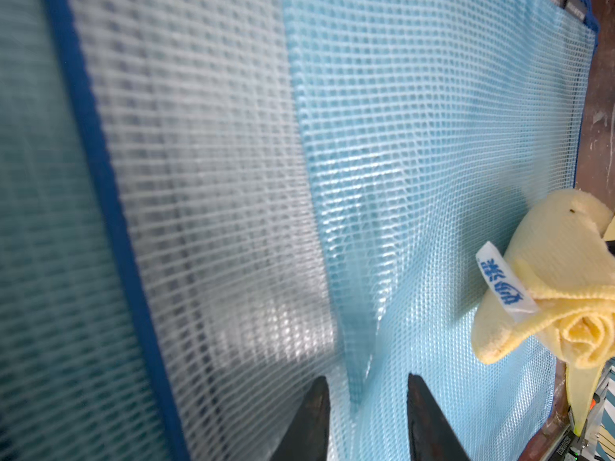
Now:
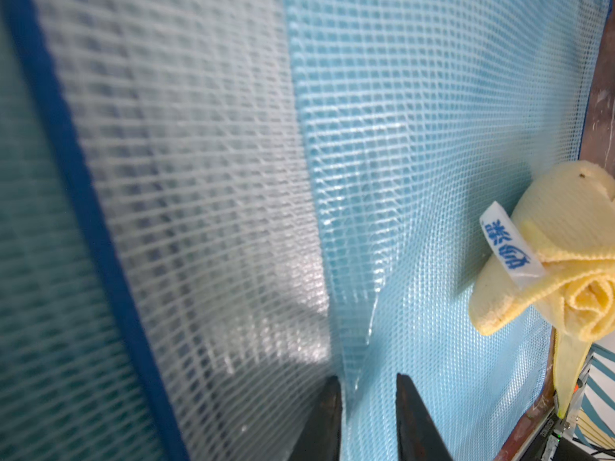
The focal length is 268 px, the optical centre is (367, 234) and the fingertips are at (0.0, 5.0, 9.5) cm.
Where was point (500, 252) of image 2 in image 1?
[496, 288]
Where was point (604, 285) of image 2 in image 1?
[595, 320]
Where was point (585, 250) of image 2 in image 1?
[573, 289]
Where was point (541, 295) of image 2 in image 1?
[535, 329]
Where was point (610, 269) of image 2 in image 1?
[597, 306]
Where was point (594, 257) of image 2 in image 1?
[581, 296]
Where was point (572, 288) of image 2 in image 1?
[565, 323]
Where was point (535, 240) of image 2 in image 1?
[526, 278]
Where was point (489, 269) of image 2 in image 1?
[487, 300]
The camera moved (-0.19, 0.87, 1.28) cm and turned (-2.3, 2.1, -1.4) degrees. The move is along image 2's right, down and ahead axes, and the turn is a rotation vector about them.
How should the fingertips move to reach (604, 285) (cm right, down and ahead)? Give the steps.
Same point in image 1: (595, 320)
Lens distortion: small
Corrected for the turn = (595, 320) rotated by (2.3, -2.1, 1.4) degrees = (574, 311)
Parallax in x = 574 - 604 = -30 px
Pixels from centre = 574 - 367 = 207 px
Depth = (focal length × move right - pixels from centre × move ahead) / parallax = (268 × (-0.19) - 207 × 1.28) / (-30) = (-50.92 - 264.96) / (-30) = -315.88 / (-30) = 10.5 cm
Right of the camera = (x - centre x) × depth / focal length = (604 - 367) × 10.5 / 268 = 9.3 cm
Down from the camera = (y - centre y) × depth / focal length = (285 - 234) × 10.5 / 268 = 2.0 cm
From the fingertips = (right, down, depth) - fingertips = (9.3, 2.0, 10.5) - (0.0, 5.0, 9.5) = (9.3, -3.0, 1.0) cm
Between the fingers? no
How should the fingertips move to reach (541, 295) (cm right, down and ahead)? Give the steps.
Same point in image 1: (535, 329)
Lens distortion: small
Corrected for the turn = (535, 329) rotated by (2.3, -2.1, 1.4) degrees = (517, 319)
Parallax in x = 517 - 541 = -24 px
Pixels from centre = 517 - 367 = 150 px
Depth = (focal length × move right - pixels from centre × move ahead) / parallax = (268 × (-0.19) - 150 × 1.28) / (-24) = (-50.92 - 192) / (-24) = -242.92 / (-24) = 10.1 cm
Right of the camera ≈ 6.5 cm
Down from the camera ≈ 2.1 cm
From the fingertips = (right, down, depth) - fingertips = (6.5, 2.1, 10.1) - (0.0, 5.0, 9.5) = (6.5, -2.9, 0.6) cm
Between the fingers? no
